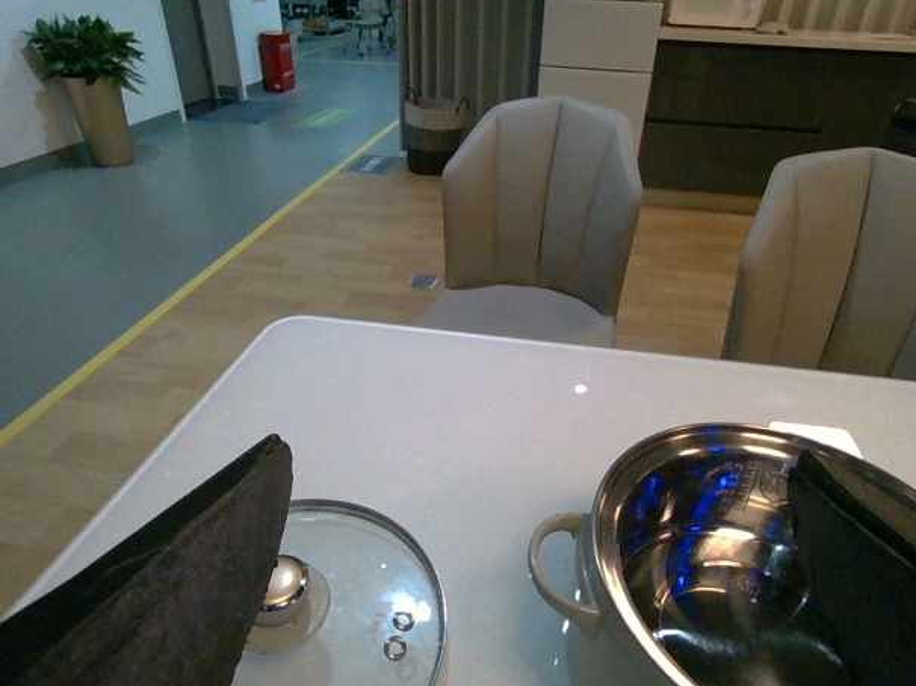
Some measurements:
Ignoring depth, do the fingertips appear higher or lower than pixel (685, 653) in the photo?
higher

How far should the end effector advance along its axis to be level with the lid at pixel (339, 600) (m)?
0.221 metres

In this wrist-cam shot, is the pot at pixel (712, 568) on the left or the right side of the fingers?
right

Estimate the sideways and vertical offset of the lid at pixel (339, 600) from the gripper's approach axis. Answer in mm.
119 millimetres to the left / 338 millimetres down

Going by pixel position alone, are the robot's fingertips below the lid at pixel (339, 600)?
no

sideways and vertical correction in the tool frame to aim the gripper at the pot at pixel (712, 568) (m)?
0.162 metres to the right / 0.303 metres down

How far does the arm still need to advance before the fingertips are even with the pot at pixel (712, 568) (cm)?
22.1 centimetres

